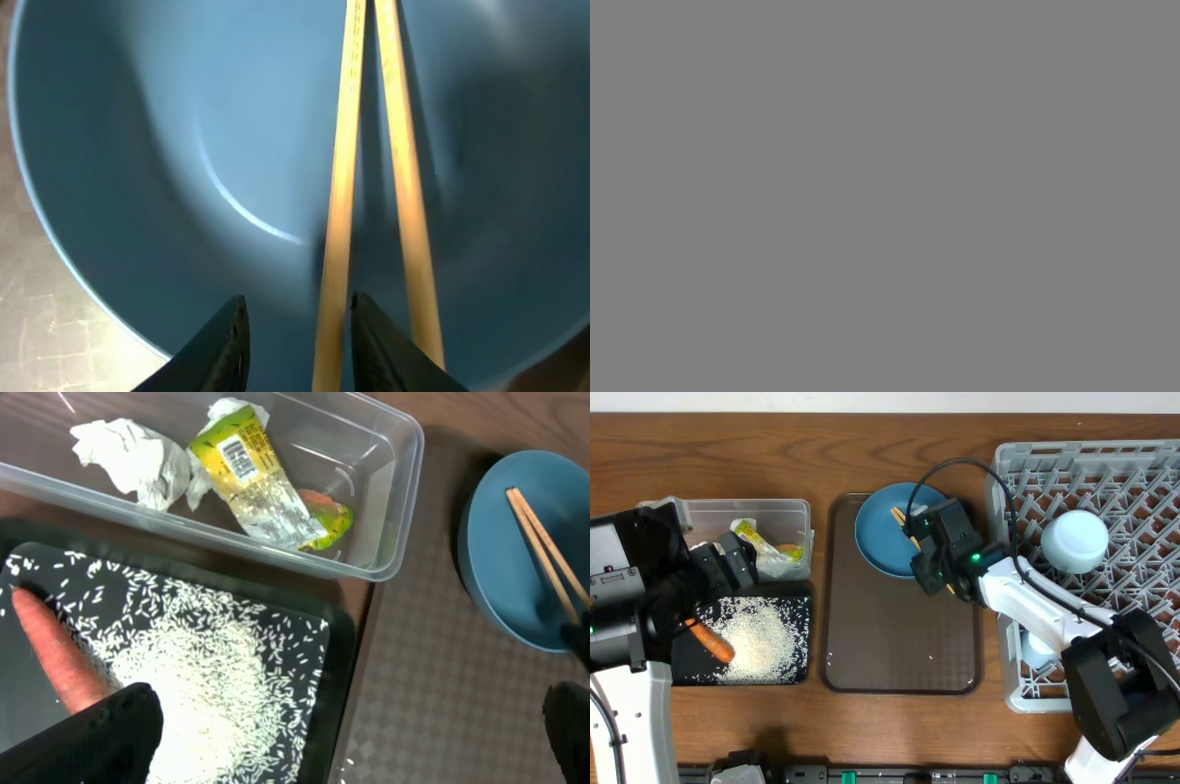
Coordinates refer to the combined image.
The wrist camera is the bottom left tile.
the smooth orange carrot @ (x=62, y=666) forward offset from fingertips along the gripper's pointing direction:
14.8 cm
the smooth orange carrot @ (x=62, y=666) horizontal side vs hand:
left
